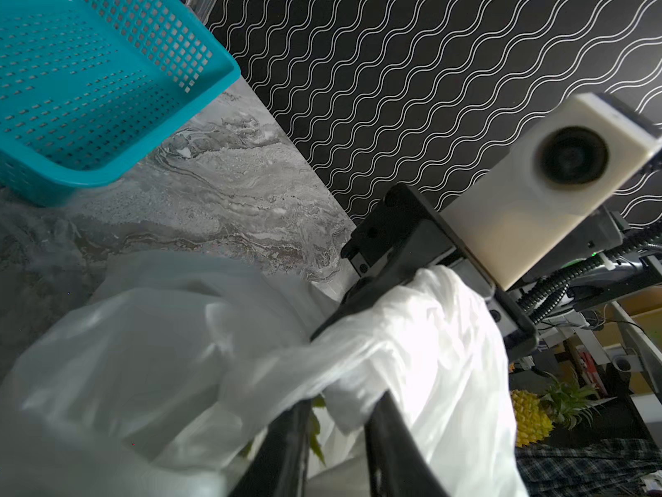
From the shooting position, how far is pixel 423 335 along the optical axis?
91mm

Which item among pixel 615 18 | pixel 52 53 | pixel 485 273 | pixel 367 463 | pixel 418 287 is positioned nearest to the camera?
pixel 367 463

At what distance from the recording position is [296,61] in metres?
0.634

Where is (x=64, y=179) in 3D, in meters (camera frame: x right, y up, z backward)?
(-0.194, 0.048, -0.208)

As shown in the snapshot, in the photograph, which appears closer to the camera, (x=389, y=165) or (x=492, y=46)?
(x=492, y=46)

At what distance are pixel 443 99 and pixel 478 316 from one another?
0.577 m

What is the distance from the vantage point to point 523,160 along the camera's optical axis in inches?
4.35

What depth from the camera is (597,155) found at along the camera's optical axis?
9.4 cm

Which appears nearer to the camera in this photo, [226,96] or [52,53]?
[52,53]

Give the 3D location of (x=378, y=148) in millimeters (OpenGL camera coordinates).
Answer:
(114, 225, -647)

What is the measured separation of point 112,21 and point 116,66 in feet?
0.238

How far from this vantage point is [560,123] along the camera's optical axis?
97mm

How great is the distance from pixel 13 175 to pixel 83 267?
8.9 cm

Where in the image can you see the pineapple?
(316, 429)

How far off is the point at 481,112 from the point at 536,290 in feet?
1.530

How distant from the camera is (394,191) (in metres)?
0.162

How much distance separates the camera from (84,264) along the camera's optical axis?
283mm

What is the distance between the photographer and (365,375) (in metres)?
0.080
